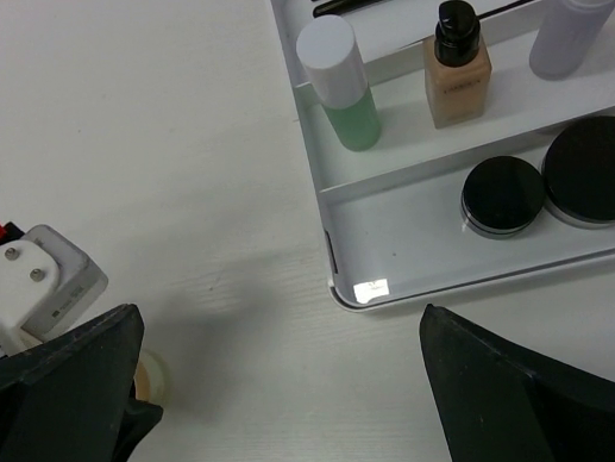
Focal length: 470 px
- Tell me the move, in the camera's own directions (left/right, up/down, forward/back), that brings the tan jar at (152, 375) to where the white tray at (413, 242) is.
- Right: 188 millimetres, up: 102 millimetres, back: 44 millimetres
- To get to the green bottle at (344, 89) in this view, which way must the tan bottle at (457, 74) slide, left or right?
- Left
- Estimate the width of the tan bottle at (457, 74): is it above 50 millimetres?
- Nope
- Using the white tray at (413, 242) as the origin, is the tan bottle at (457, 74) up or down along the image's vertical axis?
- Up
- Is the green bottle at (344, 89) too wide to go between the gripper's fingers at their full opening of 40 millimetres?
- Nope
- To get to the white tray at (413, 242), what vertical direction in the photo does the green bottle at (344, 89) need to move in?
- Down
